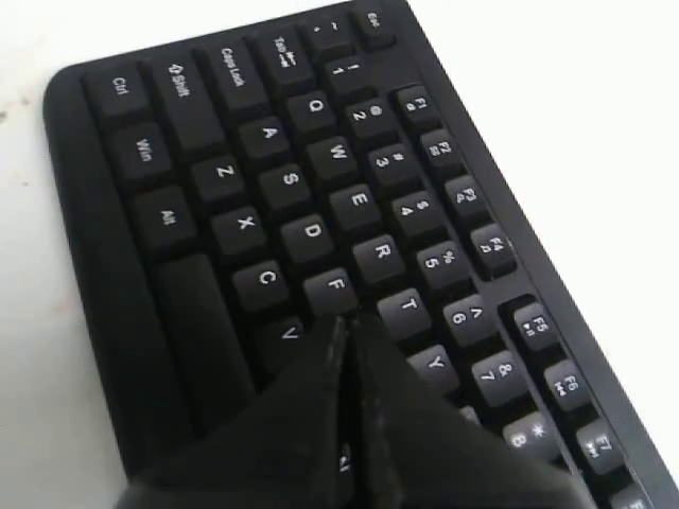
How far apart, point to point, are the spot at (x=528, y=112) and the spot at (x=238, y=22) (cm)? ~12.6cm.
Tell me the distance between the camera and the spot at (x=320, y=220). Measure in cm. ~16.9cm.
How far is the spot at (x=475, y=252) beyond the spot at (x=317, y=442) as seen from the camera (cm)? ~10.9cm.
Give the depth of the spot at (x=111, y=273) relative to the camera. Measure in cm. ~15.7cm.
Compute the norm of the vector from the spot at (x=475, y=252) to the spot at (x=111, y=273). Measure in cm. ~11.4cm.
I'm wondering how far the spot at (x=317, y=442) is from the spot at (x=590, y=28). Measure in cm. ~25.0cm.
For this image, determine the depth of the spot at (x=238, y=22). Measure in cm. ~21.0cm.
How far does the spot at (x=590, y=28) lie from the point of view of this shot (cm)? ~24.7cm.
